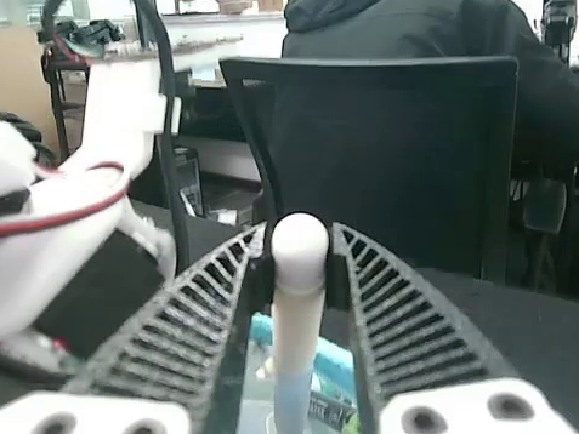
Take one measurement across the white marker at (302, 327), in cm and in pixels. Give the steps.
Physical span ≈ 1.1 cm
Endpoints: (274, 327), (319, 327)
Apparent span = 319 - 274 = 45 px
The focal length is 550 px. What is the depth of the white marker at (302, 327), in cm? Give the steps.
Depth = focal length × physical span / apparent span = 550 × 1.1 / 45 = 13.4 cm
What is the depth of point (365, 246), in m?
0.120
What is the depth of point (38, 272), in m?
0.152
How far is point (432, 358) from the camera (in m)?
0.087
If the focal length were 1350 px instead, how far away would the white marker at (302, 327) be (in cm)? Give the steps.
Depth = focal length × physical span / apparent span = 1350 × 1.1 / 45 = 33.0 cm
